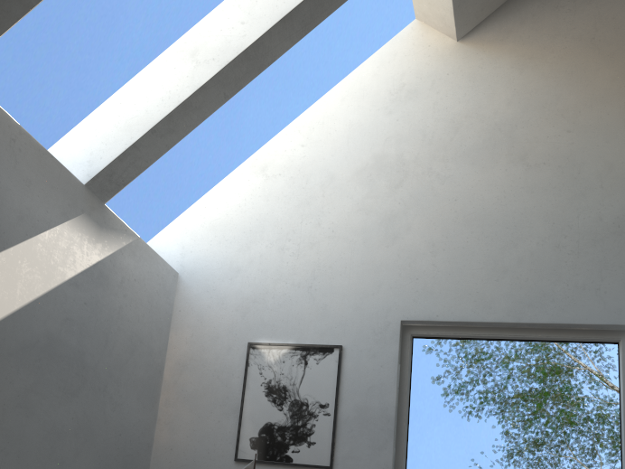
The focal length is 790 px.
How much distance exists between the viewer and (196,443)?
12.1 ft

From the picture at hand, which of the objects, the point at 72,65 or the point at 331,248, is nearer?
the point at 331,248

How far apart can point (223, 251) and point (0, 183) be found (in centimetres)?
156

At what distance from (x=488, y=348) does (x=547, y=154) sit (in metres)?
0.97

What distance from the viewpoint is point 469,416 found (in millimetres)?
3559

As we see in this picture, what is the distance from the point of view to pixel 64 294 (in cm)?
305

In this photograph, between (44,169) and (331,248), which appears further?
(331,248)

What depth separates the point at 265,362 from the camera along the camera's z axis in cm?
378

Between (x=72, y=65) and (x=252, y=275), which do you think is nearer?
(x=252, y=275)

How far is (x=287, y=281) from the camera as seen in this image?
155 inches

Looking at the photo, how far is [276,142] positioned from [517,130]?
4.00 feet

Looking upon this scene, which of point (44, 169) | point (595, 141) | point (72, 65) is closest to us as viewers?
point (44, 169)

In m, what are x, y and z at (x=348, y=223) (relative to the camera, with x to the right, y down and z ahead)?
(0.18, -0.05, 3.99)

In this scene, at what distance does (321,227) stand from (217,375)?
3.00 ft

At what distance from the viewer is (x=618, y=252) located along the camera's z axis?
11.9 ft

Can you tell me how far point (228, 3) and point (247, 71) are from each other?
0.98 ft

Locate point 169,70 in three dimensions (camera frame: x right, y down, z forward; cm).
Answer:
(-59, -69, 336)

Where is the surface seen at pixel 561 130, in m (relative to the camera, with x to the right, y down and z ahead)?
(1.18, -0.48, 3.93)

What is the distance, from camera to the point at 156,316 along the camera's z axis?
384 centimetres

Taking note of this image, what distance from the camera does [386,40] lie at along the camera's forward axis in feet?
39.6

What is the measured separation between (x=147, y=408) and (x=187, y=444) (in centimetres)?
26

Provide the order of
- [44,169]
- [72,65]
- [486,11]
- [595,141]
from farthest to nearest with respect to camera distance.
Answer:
[72,65] → [486,11] → [595,141] → [44,169]

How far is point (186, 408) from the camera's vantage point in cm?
379
